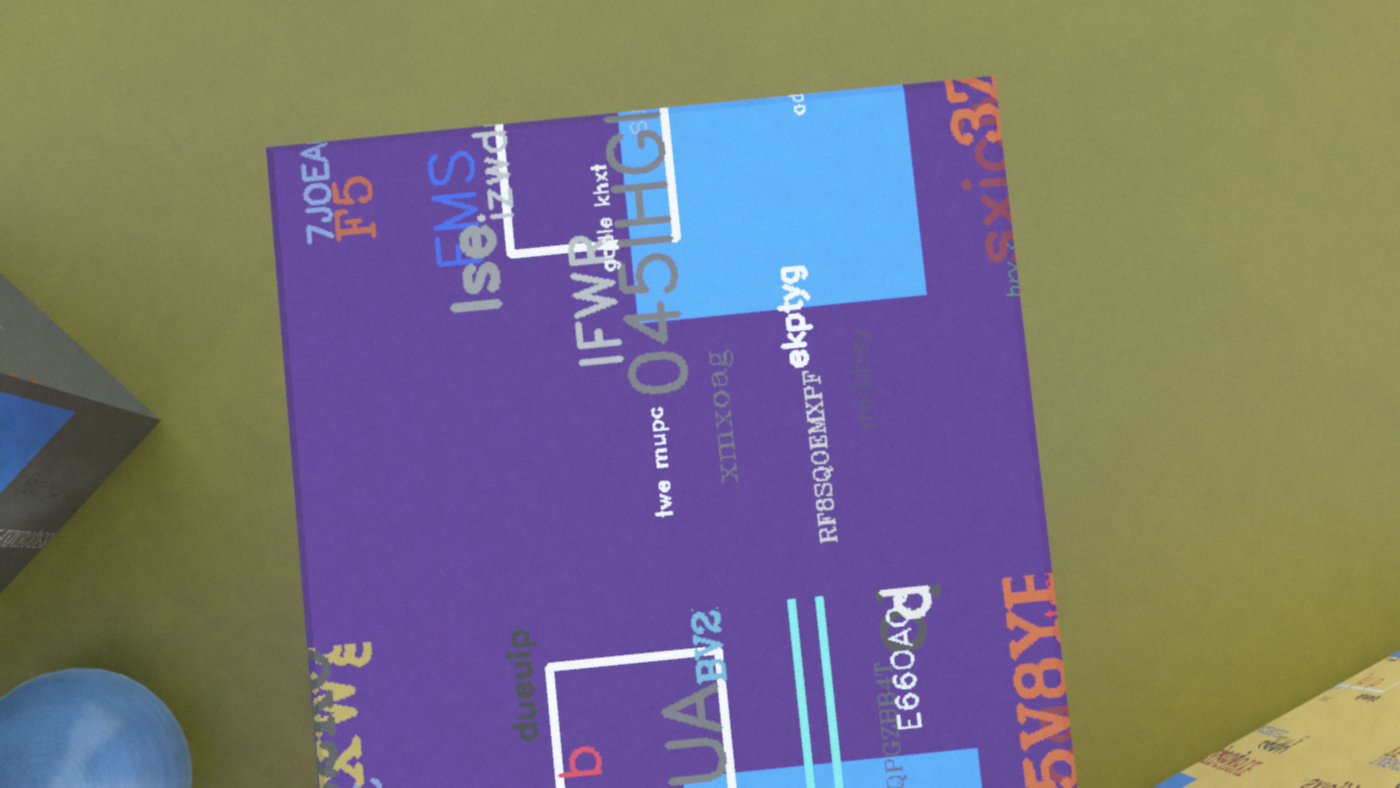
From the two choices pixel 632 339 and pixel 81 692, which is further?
pixel 81 692

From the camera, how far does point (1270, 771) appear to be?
0.328 m

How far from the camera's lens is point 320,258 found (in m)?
0.188

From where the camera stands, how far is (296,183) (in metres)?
0.189

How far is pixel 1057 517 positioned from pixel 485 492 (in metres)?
0.201

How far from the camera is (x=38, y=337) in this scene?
338 millimetres

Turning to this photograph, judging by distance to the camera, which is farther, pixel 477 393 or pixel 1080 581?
pixel 1080 581

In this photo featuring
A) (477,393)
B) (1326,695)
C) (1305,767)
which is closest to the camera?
(477,393)

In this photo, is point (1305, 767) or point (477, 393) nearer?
point (477, 393)

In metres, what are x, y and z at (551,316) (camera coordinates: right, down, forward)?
(-0.014, -0.007, 0.187)

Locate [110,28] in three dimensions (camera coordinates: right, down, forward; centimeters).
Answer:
(-11.0, -6.8, 37.5)

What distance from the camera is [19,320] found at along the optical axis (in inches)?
13.30

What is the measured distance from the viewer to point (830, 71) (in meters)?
0.375

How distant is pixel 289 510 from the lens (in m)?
0.367

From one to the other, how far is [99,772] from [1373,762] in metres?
0.200

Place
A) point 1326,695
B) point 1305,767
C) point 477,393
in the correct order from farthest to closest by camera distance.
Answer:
point 1326,695 > point 1305,767 > point 477,393

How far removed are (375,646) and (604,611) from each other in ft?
0.070

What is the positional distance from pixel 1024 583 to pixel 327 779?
0.218 feet

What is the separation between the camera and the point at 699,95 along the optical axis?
374 mm

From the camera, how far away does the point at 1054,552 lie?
367mm

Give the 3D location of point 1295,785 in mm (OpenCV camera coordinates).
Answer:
(92, 61, 311)

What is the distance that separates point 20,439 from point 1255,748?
212mm

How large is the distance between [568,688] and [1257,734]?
21.0 cm
